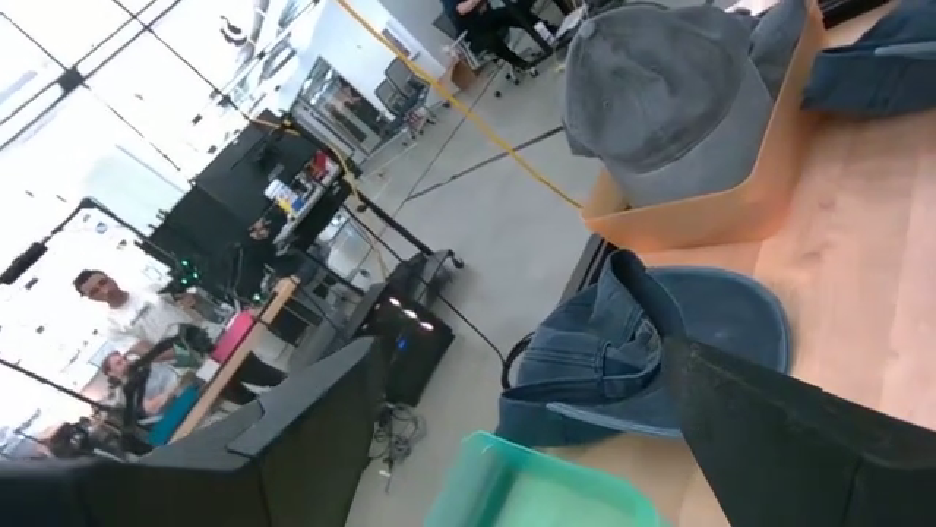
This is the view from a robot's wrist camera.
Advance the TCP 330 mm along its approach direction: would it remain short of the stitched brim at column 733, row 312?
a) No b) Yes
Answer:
a)
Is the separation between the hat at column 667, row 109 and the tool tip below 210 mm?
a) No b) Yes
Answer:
a)
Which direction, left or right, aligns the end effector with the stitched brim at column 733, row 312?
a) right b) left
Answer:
a)
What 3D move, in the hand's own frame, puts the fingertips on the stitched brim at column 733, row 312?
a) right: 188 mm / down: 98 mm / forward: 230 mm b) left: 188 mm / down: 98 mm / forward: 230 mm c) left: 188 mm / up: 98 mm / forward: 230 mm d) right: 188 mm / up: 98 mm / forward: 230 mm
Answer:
a)
